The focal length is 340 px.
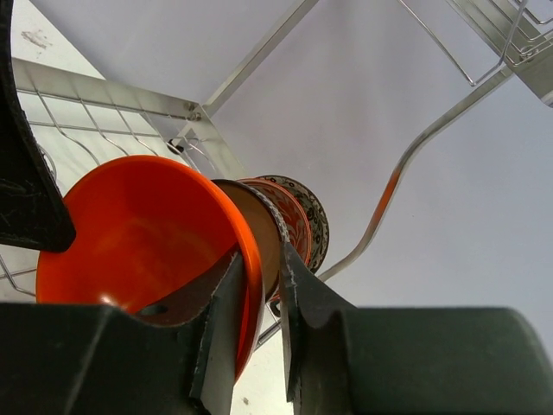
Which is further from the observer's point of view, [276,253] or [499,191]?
[499,191]

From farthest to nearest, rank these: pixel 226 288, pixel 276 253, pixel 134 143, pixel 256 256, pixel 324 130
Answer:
pixel 324 130, pixel 134 143, pixel 276 253, pixel 256 256, pixel 226 288

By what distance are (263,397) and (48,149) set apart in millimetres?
294

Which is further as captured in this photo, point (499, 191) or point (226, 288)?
point (499, 191)

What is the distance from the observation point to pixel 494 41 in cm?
27.2

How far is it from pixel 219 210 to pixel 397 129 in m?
0.335

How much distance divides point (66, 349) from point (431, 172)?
44.7cm

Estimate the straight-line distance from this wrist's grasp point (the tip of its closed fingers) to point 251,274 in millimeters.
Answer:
24

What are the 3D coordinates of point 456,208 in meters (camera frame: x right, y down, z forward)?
(0.228, -0.005, 0.426)

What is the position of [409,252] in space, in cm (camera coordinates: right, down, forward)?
(18.2, 5.4, 46.3)

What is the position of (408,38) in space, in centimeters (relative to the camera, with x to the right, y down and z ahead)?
(14.6, -19.4, 37.3)

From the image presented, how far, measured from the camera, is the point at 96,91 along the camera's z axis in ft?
1.072

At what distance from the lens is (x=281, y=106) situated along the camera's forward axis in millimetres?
437

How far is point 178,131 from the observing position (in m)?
0.470

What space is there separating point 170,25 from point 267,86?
0.144 metres

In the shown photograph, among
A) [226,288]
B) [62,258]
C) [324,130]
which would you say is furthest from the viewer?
[324,130]

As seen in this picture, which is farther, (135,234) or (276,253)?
(276,253)

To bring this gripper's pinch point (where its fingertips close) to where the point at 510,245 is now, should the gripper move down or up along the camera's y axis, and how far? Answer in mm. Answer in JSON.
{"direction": "down", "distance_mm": 25}

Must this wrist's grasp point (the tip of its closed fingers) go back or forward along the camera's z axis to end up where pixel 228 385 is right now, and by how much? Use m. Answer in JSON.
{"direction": "back", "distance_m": 0.060}

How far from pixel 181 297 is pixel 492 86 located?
12.45 inches

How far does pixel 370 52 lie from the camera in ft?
1.276

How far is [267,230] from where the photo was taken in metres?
0.263

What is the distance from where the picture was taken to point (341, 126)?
1.408ft

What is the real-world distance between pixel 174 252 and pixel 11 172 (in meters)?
0.075

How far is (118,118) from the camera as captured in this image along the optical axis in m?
0.364

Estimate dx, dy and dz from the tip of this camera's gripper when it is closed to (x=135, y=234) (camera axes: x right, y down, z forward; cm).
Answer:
(-6.4, -0.6, 1.9)

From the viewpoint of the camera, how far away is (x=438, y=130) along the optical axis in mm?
311
